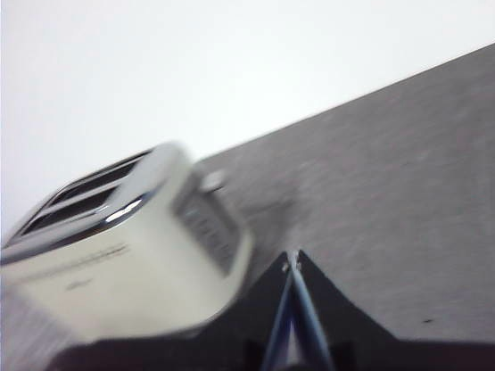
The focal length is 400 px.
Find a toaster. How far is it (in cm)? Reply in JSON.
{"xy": [117, 257], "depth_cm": 38.8}
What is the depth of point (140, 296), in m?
0.419
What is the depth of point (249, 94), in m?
0.807
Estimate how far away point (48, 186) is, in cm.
103.0
